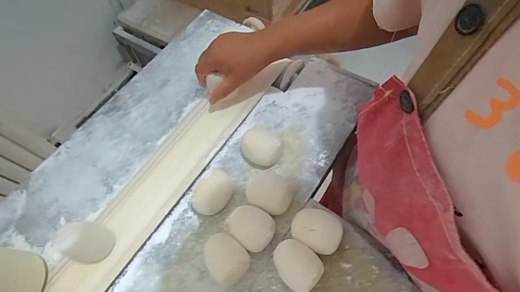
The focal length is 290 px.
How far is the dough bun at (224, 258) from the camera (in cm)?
37.7
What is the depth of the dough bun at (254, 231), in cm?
39.3
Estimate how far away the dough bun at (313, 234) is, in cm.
38.0
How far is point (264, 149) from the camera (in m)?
0.424
